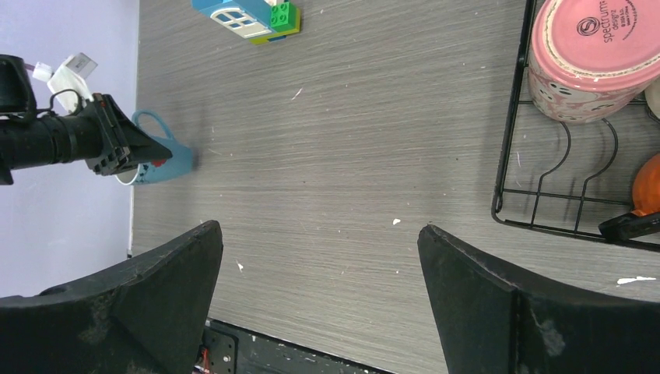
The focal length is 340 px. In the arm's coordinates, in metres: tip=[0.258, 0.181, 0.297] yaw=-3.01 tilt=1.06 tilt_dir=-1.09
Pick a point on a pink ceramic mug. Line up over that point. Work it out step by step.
Pink ceramic mug: at (599, 54)
Where the gripper would land: (448, 224)
Error right in the image ≈ 0.125 m
Error up in the image ≈ 0.111 m
Image right, in the arm's axes = (cos(yaw), sin(yaw)) = (cos(-3.01), sin(-3.01)) = (-0.991, -0.131)
Image up, in the arm's axes = (-sin(yaw), cos(yaw)) = (0.131, -0.991)
Move = error right · image right + error up · image up = 0.125 · (-0.991, -0.131) + 0.111 · (0.131, -0.991) = (-0.109, -0.126) m
New position = tip + move = (0.258, 0.181) + (-0.109, -0.126) = (0.149, 0.055) m
Distance to move = √((-0.109)² + (-0.126)²) = 0.167 m
Lined up to begin with (within 0.02 m)? 0.167 ≥ 0.02, so no
